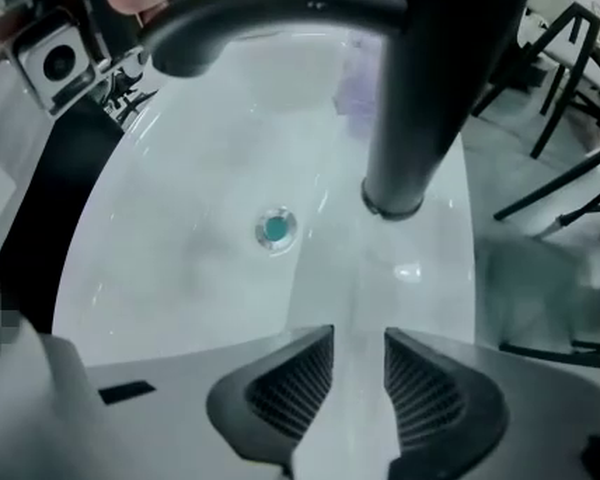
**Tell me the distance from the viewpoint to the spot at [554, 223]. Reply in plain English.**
The spot at [554, 223] is at a depth of 44 cm.

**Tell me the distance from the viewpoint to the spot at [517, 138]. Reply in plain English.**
The spot at [517, 138] is at a depth of 57 cm.

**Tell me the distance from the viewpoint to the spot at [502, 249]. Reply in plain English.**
The spot at [502, 249] is at a depth of 50 cm.

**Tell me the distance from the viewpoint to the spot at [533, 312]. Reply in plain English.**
The spot at [533, 312] is at a depth of 42 cm.

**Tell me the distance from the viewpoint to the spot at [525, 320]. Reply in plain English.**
The spot at [525, 320] is at a depth of 42 cm.

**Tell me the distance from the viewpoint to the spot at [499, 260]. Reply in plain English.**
The spot at [499, 260] is at a depth of 50 cm.

